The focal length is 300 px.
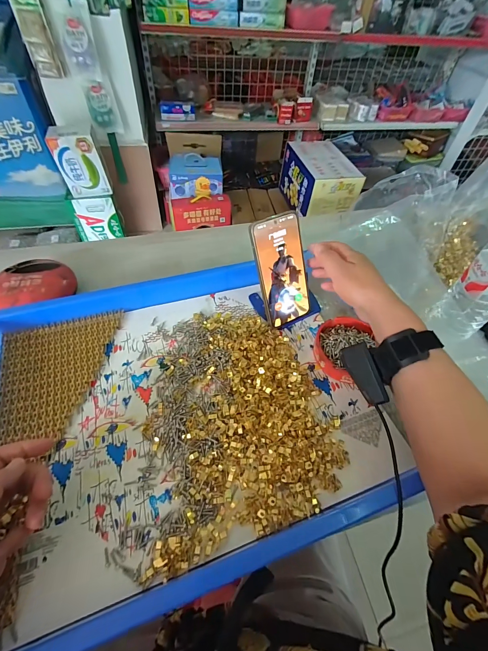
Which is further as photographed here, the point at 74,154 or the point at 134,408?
the point at 74,154

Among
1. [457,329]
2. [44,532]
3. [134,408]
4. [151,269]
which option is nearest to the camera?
[44,532]

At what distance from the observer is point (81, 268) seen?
1.919ft

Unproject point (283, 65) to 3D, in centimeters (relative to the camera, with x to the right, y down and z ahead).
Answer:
(22.9, -151.0, 171.4)

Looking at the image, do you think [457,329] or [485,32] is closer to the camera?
[457,329]

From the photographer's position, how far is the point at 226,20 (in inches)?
52.12

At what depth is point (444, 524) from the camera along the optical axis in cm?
23.0

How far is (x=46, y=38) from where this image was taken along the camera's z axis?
3.632ft

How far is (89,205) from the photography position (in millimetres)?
1453

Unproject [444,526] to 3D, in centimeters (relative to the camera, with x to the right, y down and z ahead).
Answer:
(15.7, 15.7, 23.0)

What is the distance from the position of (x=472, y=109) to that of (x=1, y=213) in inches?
109.28

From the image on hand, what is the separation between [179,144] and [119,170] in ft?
1.134

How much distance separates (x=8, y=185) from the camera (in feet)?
4.818

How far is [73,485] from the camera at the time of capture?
1.029ft

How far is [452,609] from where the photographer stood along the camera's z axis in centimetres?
19.1

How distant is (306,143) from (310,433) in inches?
70.90

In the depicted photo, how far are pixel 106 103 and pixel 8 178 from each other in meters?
0.619

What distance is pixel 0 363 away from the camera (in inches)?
15.06

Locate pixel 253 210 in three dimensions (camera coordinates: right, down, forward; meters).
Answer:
(0.052, -0.649, 1.673)

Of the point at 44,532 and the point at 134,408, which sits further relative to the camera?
the point at 134,408

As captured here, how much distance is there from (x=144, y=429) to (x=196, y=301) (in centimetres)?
21.6

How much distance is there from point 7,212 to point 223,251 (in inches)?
62.17

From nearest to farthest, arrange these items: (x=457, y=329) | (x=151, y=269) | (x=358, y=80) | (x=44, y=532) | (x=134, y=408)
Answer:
1. (x=44, y=532)
2. (x=134, y=408)
3. (x=457, y=329)
4. (x=151, y=269)
5. (x=358, y=80)
